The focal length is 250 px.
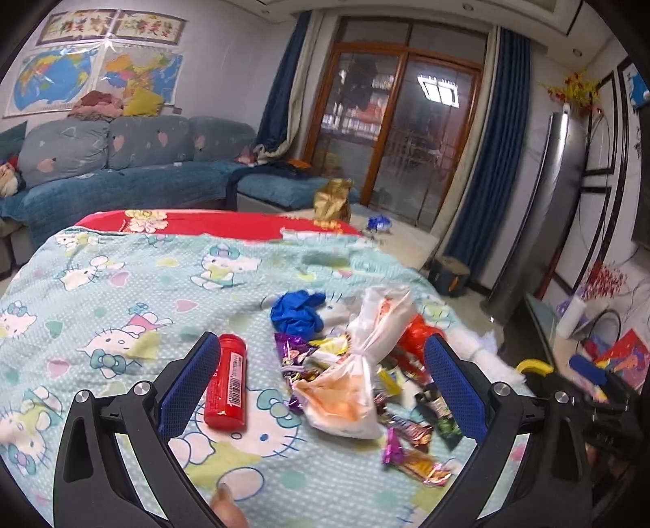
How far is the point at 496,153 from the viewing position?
1514 millimetres

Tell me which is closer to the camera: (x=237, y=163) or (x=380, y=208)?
(x=237, y=163)

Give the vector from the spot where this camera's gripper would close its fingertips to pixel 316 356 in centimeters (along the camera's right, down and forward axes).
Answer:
(-0.7, 6.1, 12.4)

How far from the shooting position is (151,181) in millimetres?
1413

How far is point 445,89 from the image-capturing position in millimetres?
1810

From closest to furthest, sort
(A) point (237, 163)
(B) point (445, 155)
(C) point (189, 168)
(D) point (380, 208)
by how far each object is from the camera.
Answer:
(C) point (189, 168), (B) point (445, 155), (A) point (237, 163), (D) point (380, 208)

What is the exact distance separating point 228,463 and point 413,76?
2954 millimetres

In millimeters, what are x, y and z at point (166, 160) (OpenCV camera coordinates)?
(-1521, -1035, 1913)

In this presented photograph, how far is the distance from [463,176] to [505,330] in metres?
1.27

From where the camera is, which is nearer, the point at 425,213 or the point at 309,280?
the point at 309,280

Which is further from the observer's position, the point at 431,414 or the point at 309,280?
the point at 309,280

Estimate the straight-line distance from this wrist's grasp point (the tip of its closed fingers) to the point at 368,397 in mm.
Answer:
101

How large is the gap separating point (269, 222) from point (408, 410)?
528 mm

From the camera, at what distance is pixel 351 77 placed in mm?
2233

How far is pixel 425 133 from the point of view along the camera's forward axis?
83.02 inches

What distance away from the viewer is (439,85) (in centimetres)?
182.2

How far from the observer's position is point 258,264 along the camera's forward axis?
405 mm

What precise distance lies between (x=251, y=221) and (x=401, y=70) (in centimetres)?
251.5

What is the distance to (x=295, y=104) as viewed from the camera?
2.30m

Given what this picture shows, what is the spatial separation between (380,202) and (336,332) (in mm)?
2451

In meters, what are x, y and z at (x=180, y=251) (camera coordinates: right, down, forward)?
(-0.244, -0.026, 0.375)

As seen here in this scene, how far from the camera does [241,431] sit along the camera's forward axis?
16.5 cm

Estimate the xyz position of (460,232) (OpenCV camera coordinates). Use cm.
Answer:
(117.7, -29.9, 190.8)

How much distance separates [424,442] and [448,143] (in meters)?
2.56

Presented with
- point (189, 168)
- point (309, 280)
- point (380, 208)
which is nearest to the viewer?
point (309, 280)

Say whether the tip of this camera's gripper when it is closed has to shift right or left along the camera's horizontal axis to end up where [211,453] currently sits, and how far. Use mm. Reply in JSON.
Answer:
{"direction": "left", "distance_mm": 85}

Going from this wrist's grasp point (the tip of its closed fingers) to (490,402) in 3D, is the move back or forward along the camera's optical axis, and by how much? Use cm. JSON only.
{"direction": "back", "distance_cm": 7.4}
